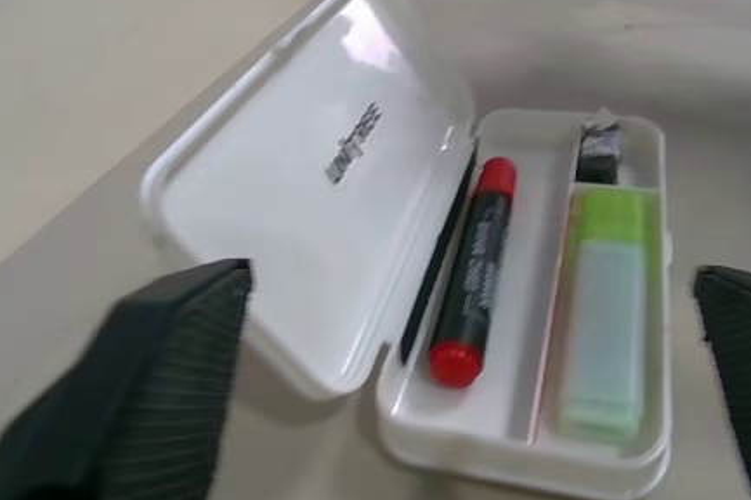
Find the distance between the case and the camera. Measure in millimetres. Return JSON.
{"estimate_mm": 232}

How far is the case at x=323, y=171 to the green highlighter at x=606, y=335 (millimetres)? Return JSON.
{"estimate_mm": 108}

Judging by the image, how wide do you think the red marker is (millimetres)? Return JSON.
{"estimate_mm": 16}

